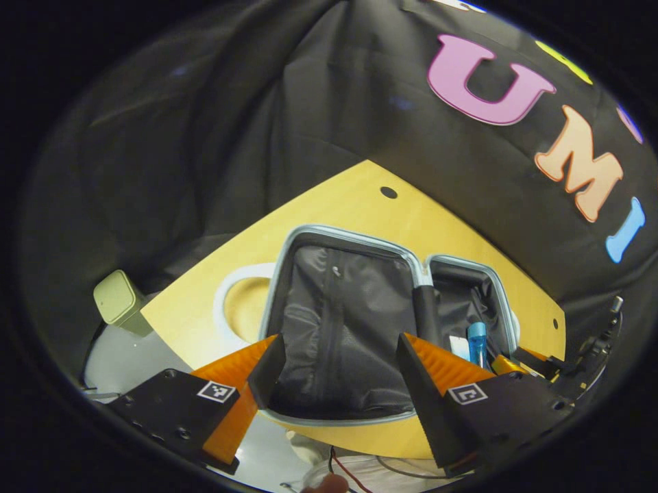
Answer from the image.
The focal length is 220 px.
Where along the depth axis is pixel x=338, y=313, counting from the camera, in cm?
26.9
Pixel x=468, y=168 further away than pixel x=236, y=146? (yes/no)
No
is pixel x=465, y=187 closer than 20 cm to the camera
(yes/no)
No
What's the spatial distance between pixel x=338, y=313 and pixel x=229, y=142, in cm?
67.4
Say how far pixel x=350, y=118 is from pixel x=465, y=187. Measure in cm.
45.1
If I'm looking through this camera, how far away is pixel x=229, y=142, in cm?
59.2
